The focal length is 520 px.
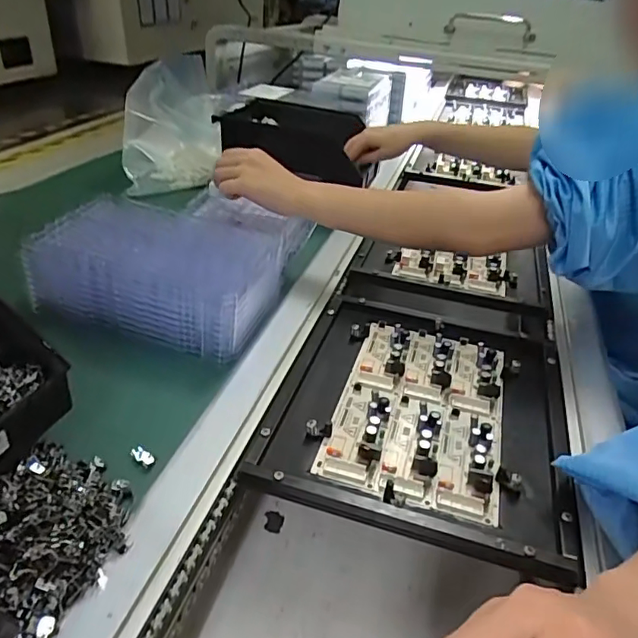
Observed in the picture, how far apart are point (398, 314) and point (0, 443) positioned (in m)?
0.369

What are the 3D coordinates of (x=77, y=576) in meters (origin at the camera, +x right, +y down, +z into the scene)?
(-0.137, 0.146, 0.297)

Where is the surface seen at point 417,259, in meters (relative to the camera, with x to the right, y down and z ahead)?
(0.119, -0.072, 0.634)

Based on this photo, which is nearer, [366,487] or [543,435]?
[366,487]

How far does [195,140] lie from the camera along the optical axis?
0.779 metres

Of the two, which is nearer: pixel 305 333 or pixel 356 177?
pixel 305 333

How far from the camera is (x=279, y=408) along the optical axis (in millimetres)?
432

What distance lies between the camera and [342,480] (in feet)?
1.251

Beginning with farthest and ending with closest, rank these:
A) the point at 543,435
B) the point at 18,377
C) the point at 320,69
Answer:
the point at 320,69, the point at 543,435, the point at 18,377

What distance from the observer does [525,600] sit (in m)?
0.198

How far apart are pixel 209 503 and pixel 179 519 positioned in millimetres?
21

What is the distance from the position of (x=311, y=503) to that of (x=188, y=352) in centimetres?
18.6

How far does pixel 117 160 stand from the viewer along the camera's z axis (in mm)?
767

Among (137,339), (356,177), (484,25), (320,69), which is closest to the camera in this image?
(137,339)

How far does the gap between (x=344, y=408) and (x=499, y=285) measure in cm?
27.8

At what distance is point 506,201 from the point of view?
1.598ft

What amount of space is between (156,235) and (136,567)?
31.0 cm

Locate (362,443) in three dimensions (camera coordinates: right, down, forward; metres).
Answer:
(0.034, 0.098, 0.410)

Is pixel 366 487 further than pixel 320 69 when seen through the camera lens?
No

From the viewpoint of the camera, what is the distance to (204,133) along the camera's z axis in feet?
2.546

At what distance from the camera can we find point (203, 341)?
46.9 centimetres

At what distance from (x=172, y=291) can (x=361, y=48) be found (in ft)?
2.648

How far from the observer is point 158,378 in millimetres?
449
